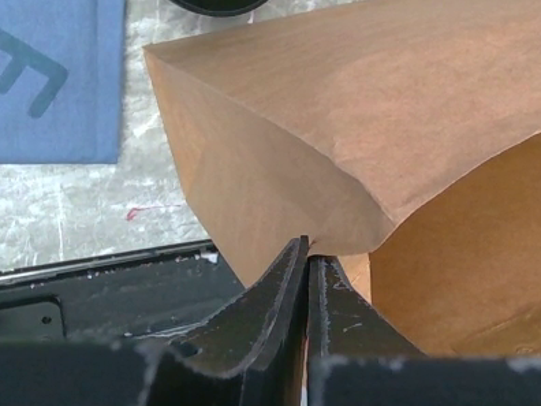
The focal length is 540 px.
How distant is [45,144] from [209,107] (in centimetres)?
18.0

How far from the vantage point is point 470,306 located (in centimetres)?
24.9

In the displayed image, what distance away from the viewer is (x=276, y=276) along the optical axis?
113 millimetres

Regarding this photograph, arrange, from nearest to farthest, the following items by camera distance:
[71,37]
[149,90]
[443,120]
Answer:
1. [443,120]
2. [71,37]
3. [149,90]

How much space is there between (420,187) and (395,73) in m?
0.07

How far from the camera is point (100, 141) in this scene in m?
0.38

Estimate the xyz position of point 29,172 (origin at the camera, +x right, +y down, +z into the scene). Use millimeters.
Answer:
(-161, -21, 377)

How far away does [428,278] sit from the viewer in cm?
26.6

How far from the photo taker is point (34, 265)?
402mm

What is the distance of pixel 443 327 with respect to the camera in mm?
240

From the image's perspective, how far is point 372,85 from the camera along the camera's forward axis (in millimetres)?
168

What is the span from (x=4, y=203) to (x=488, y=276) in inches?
12.31

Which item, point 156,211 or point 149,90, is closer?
point 149,90

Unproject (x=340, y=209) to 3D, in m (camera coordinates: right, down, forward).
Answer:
(0.018, 0.002, 0.137)

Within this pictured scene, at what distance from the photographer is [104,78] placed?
1.198 ft

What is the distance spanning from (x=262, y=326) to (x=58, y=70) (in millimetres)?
314

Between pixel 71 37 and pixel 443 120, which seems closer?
pixel 443 120

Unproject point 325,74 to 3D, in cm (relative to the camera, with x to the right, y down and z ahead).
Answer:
(2.0, -4.6, 18.9)

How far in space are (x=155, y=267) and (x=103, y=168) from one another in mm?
89

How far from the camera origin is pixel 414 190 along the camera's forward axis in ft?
0.38

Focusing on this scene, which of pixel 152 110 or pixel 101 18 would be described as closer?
pixel 101 18

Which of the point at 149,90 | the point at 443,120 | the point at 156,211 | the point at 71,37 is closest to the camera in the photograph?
the point at 443,120

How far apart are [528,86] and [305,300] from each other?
9.1 cm
